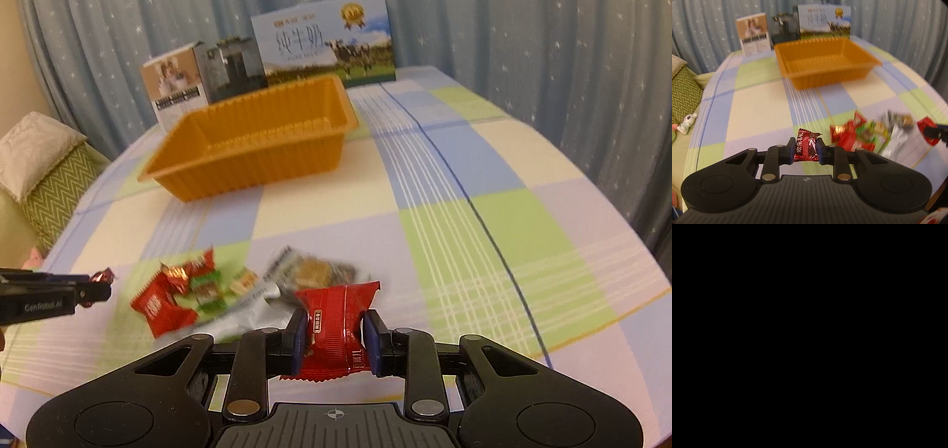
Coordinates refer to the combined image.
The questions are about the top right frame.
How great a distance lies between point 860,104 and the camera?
0.28m

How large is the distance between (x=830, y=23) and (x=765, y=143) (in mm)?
593

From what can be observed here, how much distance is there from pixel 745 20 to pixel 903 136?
64.5cm

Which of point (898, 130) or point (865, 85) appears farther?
point (865, 85)

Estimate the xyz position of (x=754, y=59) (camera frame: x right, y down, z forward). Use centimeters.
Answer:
(-21.5, -20.7, 47.7)

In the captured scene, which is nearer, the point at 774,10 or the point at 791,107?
the point at 791,107

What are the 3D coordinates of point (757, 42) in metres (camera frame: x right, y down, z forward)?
(-0.220, -0.296, 0.486)

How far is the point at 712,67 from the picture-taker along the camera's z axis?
3.014 ft

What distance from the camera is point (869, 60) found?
334 mm

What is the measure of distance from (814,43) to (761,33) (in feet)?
0.83

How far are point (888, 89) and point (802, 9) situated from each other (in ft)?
1.56

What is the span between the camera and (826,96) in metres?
0.30

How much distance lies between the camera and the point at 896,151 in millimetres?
179

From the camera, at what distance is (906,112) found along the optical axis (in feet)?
0.83

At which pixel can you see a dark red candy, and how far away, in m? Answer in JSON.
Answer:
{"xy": [806, 146], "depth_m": 0.138}

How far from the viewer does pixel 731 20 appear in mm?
653

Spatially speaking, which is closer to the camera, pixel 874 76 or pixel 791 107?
pixel 791 107

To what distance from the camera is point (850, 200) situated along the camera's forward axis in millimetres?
43
